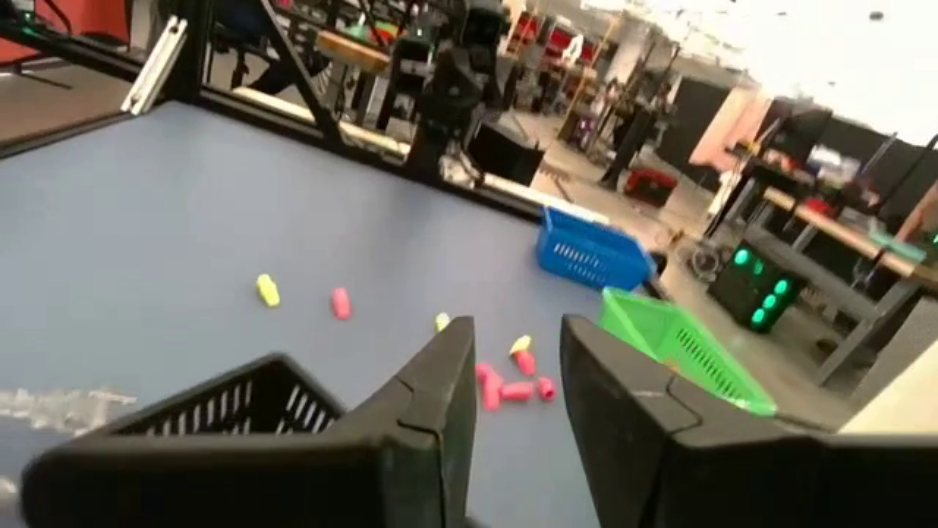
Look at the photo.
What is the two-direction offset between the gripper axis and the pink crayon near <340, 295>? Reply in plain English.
The gripper should go 11.5 centimeters left and 10.7 centimeters down.

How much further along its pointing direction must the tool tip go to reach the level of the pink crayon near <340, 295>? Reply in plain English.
Something like 26.3 centimeters.

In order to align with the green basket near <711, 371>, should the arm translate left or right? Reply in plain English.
Should be right.

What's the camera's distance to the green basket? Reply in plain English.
Looks like 46.9 centimeters.

